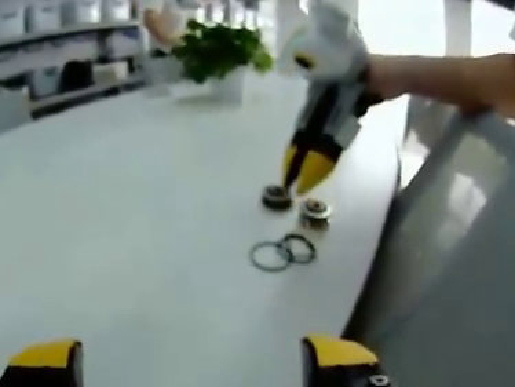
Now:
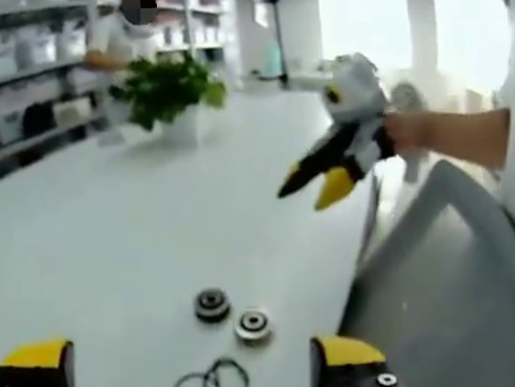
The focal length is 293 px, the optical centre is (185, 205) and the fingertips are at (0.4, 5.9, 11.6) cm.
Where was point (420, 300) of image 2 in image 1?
[452, 231]
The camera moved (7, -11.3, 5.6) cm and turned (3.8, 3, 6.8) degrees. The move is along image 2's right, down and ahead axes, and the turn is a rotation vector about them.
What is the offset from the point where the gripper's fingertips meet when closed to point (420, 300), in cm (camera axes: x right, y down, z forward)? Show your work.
Match in image 1: (452, 231)
Lens distortion: too large to triangulate
Depth ≈ 20.3 cm
Right of the camera ≈ 22.6 cm
Down from the camera ≈ 9.2 cm
From the fingertips = (right, down, depth) − fingertips = (22.6, 9.2, 20.3) − (0.4, 5.9, 11.6) = (22.2, 3.3, 8.7) cm
Between the fingers? no
